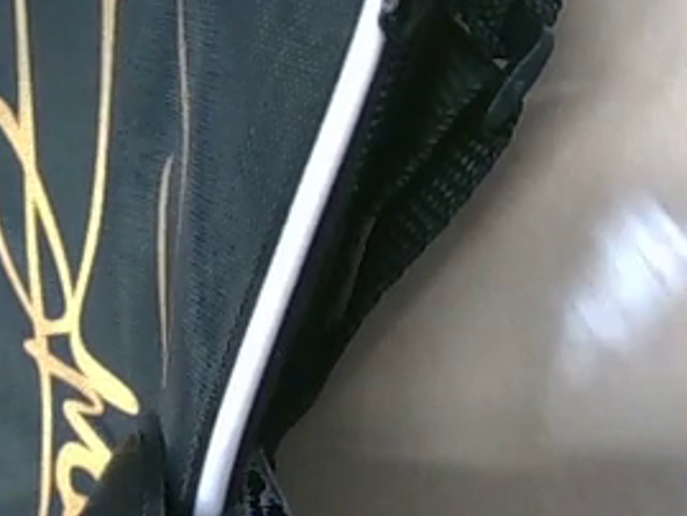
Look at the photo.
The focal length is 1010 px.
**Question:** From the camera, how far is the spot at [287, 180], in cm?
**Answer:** 12.4

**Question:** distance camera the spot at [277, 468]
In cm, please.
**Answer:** 16.2

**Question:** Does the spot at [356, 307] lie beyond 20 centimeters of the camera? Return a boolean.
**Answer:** False

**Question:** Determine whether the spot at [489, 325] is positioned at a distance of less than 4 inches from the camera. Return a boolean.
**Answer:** False

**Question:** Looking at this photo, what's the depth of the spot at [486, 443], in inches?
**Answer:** 5.7

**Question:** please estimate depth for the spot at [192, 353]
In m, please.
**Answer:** 0.131

